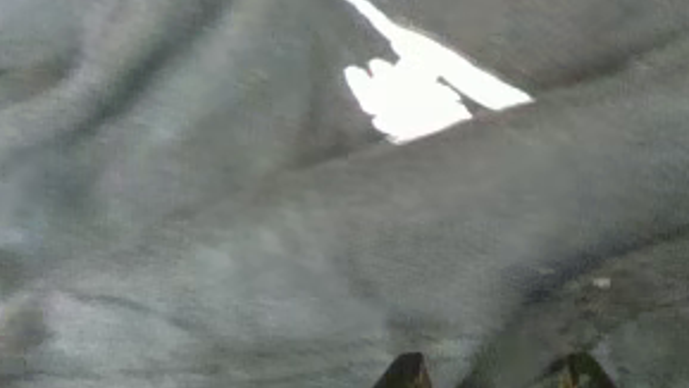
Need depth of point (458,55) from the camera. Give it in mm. Depth: 133 millimeters.
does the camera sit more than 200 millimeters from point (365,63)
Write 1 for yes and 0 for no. 0
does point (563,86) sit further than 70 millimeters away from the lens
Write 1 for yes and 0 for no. 1
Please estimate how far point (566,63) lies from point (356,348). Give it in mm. Close to 64 millimeters.
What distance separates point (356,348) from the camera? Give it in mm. Depth: 146 millimeters.
